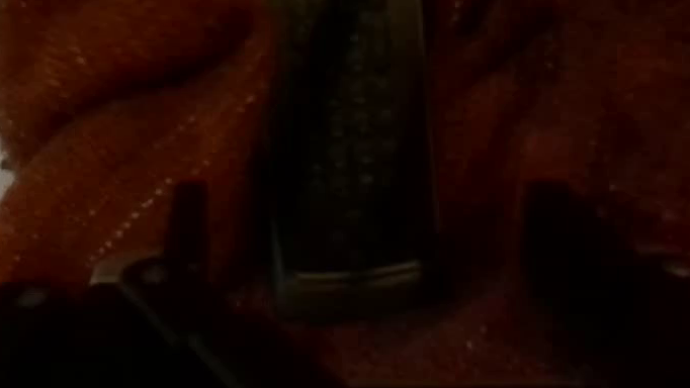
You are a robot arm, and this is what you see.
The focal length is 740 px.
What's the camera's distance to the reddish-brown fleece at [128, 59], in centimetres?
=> About 17.8 centimetres.
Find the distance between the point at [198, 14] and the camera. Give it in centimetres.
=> Around 17.8 centimetres.
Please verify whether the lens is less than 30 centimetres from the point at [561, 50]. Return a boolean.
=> true
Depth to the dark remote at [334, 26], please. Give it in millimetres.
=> 193 millimetres or so.
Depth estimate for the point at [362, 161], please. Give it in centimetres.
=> The camera is 20.3 centimetres from the point at [362, 161].
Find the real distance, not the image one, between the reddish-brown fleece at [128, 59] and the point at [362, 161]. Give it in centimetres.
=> Around 6.8 centimetres.
